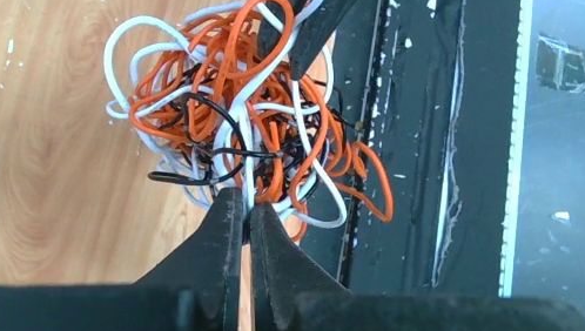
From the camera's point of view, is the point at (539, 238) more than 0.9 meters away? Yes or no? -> no
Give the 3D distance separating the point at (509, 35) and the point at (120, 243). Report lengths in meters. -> 0.344 meters
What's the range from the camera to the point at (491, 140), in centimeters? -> 40.5 centimeters
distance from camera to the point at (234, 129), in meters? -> 0.140 meters
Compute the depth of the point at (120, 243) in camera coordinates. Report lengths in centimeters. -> 30.9 centimeters
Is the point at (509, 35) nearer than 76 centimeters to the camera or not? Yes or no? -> yes
